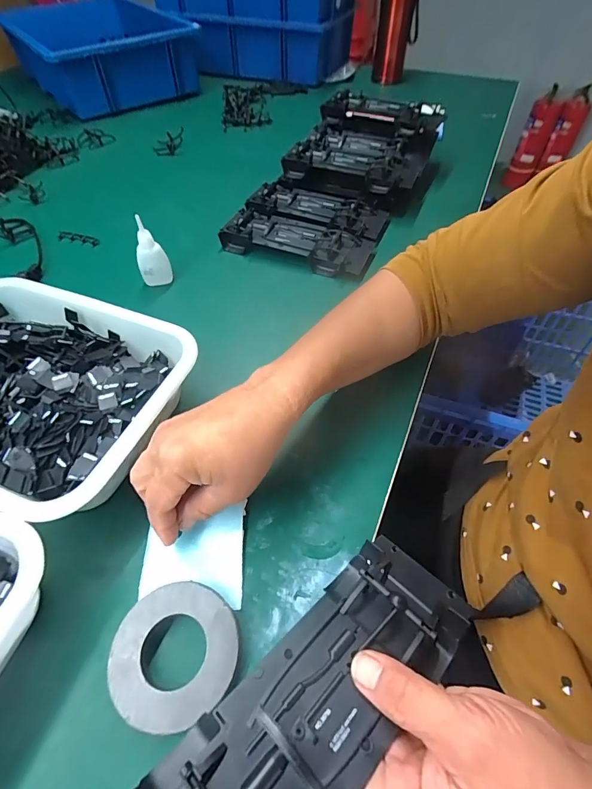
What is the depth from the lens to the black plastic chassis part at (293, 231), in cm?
54.8
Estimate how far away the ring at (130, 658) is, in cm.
24.4
